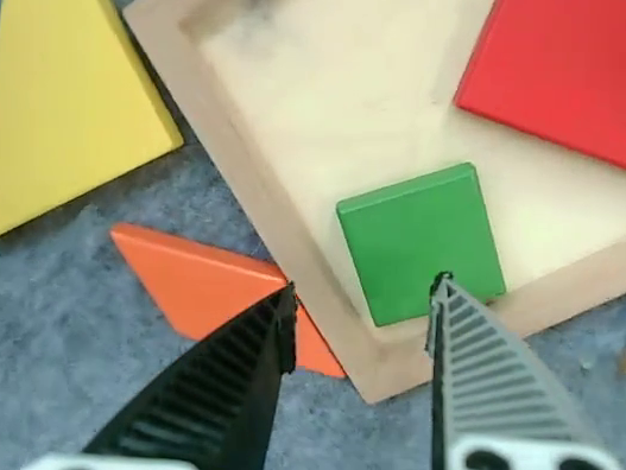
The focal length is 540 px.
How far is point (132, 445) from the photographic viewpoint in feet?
0.272

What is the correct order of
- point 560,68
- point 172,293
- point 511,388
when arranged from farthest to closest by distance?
point 172,293, point 560,68, point 511,388

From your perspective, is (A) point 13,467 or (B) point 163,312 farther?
(A) point 13,467

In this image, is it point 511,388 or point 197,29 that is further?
point 197,29

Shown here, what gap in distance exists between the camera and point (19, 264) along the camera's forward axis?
0.160 meters

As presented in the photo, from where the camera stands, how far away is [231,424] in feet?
0.290

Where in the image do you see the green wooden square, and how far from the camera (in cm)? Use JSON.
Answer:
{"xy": [419, 241], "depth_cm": 13.6}

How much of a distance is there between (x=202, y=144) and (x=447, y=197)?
0.216 ft

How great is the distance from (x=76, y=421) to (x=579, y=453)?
0.506 feet

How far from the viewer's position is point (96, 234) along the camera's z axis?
0.155m

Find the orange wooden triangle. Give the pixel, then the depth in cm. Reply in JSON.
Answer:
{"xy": [200, 283], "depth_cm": 14.7}

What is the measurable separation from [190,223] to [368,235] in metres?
0.051

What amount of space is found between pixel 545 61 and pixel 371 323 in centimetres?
8.0

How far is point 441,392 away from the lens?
0.296ft

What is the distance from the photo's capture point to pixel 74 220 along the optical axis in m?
0.154

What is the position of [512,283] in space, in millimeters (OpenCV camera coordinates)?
(54, 13, 145)

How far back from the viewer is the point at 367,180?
0.462 ft

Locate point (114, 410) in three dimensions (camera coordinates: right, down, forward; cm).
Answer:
(-6.3, 5.5, 17.3)

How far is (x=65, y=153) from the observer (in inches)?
5.46
